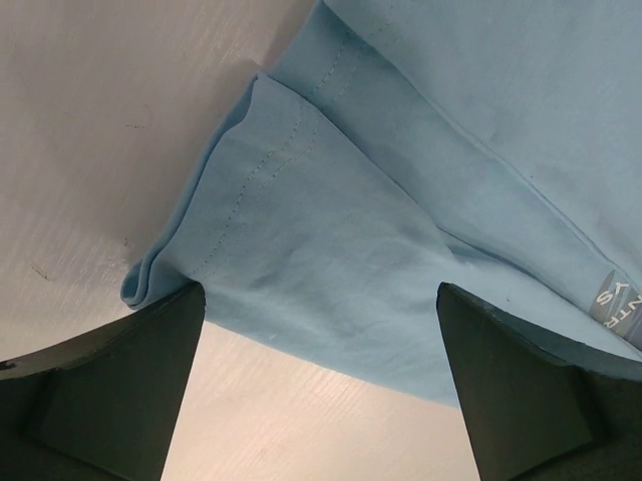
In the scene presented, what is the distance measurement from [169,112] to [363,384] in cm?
16.4

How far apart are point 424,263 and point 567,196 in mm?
71

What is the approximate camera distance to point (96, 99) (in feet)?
0.34

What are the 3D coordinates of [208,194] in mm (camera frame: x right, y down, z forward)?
(-37, -17, 126)

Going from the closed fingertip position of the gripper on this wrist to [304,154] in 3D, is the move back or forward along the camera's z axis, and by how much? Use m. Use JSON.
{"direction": "back", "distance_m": 0.021}

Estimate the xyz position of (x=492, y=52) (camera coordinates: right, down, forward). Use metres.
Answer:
(0.055, -0.063, 0.127)

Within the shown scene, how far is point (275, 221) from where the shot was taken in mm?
141

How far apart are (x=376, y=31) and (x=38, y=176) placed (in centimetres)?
10.7

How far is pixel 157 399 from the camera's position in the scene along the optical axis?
0.11 metres

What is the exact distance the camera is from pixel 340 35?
0.374 feet

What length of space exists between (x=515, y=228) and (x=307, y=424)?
0.15 meters

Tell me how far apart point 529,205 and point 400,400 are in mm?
132

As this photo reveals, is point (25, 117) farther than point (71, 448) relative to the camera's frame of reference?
Yes

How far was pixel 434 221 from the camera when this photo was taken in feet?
0.53

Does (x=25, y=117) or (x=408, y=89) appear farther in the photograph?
(x=408, y=89)

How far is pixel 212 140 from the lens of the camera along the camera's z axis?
11.8cm

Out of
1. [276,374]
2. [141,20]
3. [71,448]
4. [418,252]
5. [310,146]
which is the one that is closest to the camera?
[71,448]

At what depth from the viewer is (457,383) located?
128mm

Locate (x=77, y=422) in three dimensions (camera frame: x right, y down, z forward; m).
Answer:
(-0.047, 0.033, 0.074)

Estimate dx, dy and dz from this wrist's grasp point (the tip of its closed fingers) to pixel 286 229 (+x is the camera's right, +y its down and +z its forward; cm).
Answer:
(-1.2, -2.3, -0.5)

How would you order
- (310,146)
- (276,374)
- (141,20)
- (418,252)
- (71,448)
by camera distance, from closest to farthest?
1. (71,448)
2. (141,20)
3. (310,146)
4. (418,252)
5. (276,374)

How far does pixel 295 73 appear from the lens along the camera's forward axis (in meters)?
0.12

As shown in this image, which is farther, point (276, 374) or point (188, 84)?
point (276, 374)

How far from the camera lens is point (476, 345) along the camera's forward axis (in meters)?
0.11

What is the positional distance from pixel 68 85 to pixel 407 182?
0.362 ft

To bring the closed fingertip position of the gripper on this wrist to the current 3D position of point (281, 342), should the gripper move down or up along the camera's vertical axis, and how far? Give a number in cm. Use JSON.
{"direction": "down", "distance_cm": 2.5}

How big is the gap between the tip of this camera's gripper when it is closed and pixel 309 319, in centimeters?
2.4
